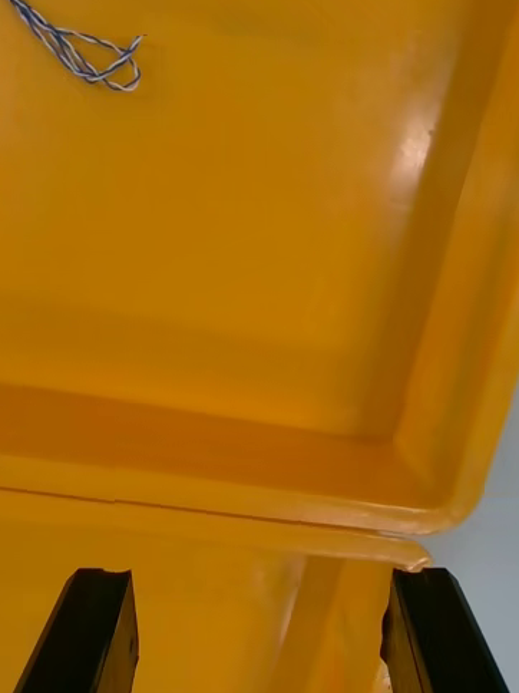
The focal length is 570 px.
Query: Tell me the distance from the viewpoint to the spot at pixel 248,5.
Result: Roughly 10.3 inches.
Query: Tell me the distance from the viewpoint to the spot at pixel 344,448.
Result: Roughly 12.8 inches.
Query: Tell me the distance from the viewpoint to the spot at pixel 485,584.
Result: Roughly 15.2 inches.
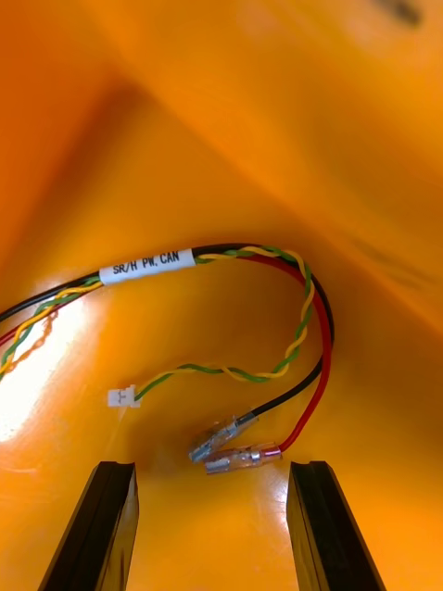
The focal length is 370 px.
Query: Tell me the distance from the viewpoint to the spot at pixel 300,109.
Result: Roughly 3.4 inches.
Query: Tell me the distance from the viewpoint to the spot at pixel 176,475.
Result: Roughly 4.4 inches.
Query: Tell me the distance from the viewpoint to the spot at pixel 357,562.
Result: Roughly 2.8 inches.
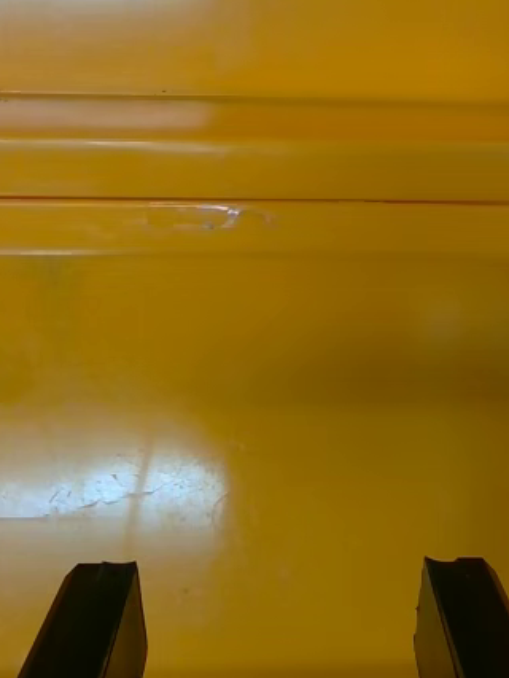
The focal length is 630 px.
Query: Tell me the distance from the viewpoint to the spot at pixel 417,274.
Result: Roughly 9.0 inches.
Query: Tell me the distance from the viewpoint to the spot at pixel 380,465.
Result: Roughly 10.4 inches.
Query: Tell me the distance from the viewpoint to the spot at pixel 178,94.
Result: Roughly 8.0 inches.
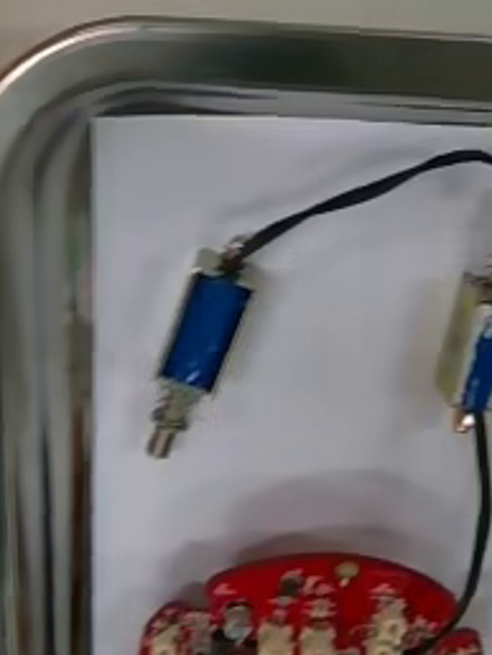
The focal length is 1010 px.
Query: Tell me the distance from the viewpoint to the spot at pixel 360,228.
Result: Roughly 9.1 inches.
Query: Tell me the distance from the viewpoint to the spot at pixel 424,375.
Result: Roughly 9.8 inches.
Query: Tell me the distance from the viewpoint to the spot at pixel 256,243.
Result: Roughly 9.0 inches.
